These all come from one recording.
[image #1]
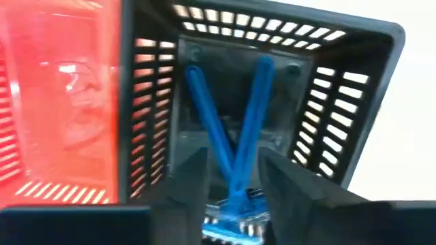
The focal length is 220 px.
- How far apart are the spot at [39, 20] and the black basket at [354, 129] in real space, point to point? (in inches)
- 7.6 inches
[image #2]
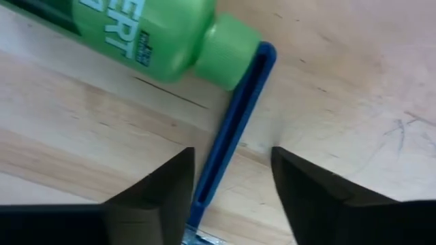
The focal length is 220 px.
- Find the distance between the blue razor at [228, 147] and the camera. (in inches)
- 4.1 inches
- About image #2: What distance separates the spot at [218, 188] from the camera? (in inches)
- 4.7 inches
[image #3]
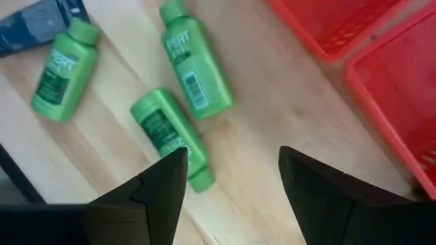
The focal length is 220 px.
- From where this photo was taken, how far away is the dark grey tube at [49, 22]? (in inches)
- 8.2 inches
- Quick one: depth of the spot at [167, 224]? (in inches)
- 3.0 inches
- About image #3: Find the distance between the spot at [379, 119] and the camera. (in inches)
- 5.2 inches
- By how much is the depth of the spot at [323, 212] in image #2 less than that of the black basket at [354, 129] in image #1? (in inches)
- 1.4 inches
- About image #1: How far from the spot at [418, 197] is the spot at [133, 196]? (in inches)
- 7.9 inches
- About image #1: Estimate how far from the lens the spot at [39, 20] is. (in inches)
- 5.5 inches
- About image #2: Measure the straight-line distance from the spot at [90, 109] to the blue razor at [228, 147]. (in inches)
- 2.6 inches
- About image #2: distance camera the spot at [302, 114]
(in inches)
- 3.8 inches
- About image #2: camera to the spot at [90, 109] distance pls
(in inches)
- 4.0 inches
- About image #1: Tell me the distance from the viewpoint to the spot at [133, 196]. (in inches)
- 4.9 inches
